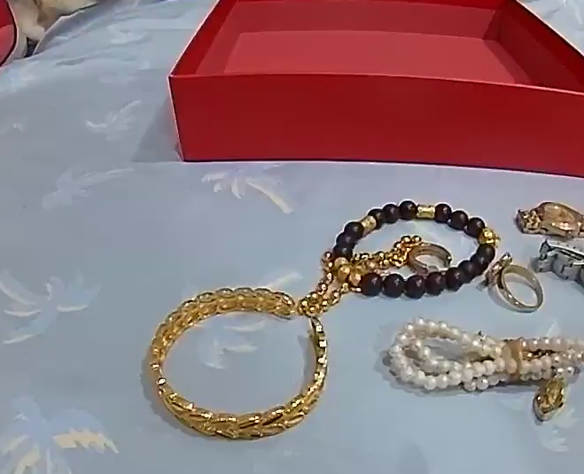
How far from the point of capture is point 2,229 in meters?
0.241

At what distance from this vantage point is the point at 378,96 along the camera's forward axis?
0.255 m

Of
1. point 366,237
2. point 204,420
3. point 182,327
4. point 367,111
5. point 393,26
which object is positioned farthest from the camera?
point 393,26

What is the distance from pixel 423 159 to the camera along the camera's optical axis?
275 mm

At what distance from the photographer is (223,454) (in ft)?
0.470

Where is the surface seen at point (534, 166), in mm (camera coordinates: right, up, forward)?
(129, 41, 271)

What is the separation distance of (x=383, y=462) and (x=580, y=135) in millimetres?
209

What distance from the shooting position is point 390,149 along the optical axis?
0.273 m

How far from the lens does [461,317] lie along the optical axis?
18.7 cm

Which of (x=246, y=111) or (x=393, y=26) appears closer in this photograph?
(x=246, y=111)

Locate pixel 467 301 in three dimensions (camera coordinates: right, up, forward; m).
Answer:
(0.065, -0.022, 0.193)

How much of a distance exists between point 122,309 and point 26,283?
0.051m

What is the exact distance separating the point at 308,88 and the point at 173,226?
92mm

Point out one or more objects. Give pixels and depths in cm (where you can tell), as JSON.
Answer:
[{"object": "pearl bracelet", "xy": [491, 360]}, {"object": "gold bangle", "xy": [240, 363]}, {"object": "empty red box", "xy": [396, 129], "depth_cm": 26.6}, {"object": "gold watch", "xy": [582, 221], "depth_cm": 23.2}, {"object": "dark bead bracelet", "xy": [420, 258]}]

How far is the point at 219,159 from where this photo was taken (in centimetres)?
28.3

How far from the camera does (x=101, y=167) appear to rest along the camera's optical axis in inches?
11.21

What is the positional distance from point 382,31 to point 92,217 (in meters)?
0.327

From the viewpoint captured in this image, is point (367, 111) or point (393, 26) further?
point (393, 26)
